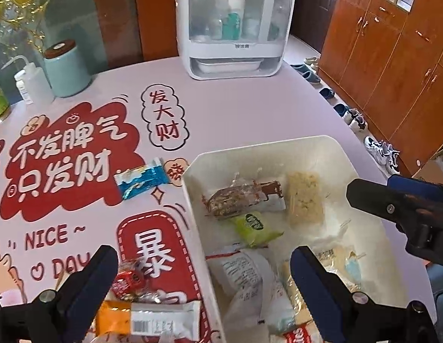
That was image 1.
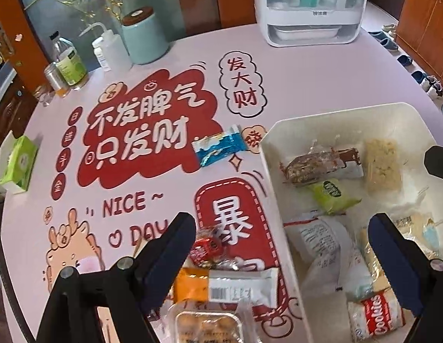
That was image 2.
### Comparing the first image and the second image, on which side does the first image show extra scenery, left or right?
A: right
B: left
A

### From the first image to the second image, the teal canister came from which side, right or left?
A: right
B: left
B

